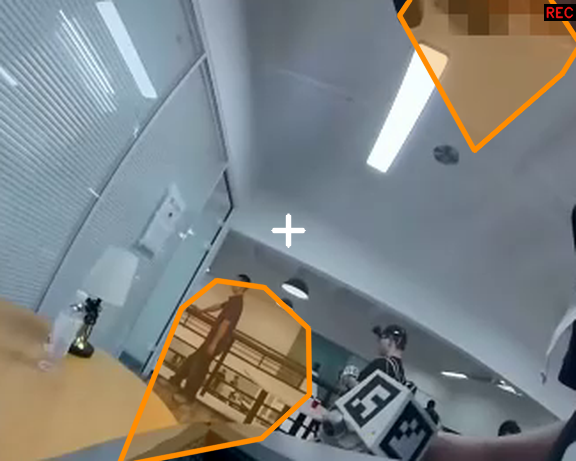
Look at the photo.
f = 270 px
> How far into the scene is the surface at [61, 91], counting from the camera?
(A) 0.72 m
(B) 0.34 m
(A)
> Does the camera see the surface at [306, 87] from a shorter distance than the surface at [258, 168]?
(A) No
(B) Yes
(B)
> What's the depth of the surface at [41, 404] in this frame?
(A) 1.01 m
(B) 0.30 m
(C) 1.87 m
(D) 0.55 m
(B)
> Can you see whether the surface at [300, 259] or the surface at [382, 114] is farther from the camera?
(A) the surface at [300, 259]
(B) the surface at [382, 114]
(A)
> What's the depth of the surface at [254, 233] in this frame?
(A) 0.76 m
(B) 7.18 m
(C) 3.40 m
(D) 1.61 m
(C)
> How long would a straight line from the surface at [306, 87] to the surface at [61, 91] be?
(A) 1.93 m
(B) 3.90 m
(A)
